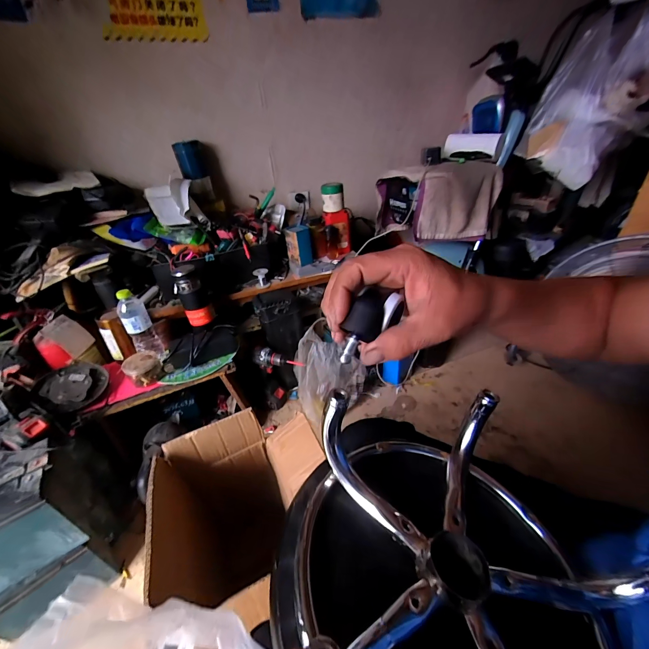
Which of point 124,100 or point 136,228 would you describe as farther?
point 124,100

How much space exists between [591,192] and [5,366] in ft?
7.87

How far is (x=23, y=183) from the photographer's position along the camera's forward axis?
34.89 inches

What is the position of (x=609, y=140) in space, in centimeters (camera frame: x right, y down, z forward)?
(96.7, -62.6, 105.4)

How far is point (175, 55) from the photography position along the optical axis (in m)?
0.97

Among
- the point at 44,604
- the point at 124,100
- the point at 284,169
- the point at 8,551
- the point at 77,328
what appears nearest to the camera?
the point at 8,551

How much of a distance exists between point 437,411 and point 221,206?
3.613 ft

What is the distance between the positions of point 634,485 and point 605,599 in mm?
872

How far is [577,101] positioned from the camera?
1040 mm

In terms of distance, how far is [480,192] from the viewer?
1.04 meters

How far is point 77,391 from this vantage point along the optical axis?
782mm

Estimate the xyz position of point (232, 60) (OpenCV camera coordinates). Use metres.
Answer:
(-0.296, -0.853, 1.005)

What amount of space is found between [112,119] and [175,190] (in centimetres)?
38.8

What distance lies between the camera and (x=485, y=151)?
3.580 feet

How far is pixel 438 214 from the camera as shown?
103.2cm

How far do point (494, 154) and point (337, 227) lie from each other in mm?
594

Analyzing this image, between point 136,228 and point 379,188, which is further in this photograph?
point 379,188

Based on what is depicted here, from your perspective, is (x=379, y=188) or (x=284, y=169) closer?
(x=379, y=188)

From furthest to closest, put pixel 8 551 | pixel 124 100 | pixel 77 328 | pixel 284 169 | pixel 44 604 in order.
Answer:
pixel 284 169, pixel 124 100, pixel 77 328, pixel 44 604, pixel 8 551

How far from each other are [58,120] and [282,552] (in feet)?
4.48

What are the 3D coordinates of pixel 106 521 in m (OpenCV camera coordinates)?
(-0.550, 0.497, 0.786)

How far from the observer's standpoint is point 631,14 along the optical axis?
37.80 inches

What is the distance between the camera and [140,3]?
883 mm
